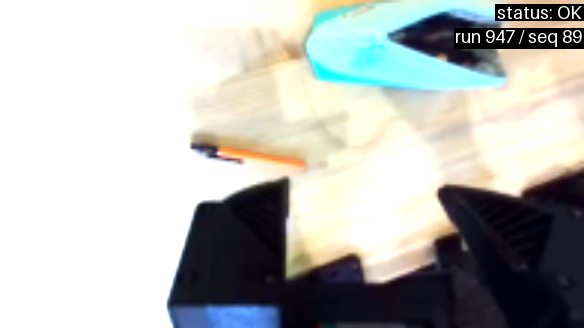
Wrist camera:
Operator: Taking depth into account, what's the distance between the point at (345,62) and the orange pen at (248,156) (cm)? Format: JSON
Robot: {"result_cm": 15.8}
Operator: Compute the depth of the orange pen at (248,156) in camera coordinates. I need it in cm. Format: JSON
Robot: {"result_cm": 41.0}
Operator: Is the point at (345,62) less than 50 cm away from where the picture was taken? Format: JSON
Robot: {"result": true}
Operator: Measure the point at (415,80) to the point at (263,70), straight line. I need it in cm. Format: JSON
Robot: {"result_cm": 18.0}
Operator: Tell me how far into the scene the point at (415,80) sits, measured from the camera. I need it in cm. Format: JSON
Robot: {"result_cm": 39.1}
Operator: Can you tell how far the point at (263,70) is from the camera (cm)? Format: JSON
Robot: {"result_cm": 39.5}
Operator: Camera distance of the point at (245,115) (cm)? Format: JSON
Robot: {"result_cm": 40.3}
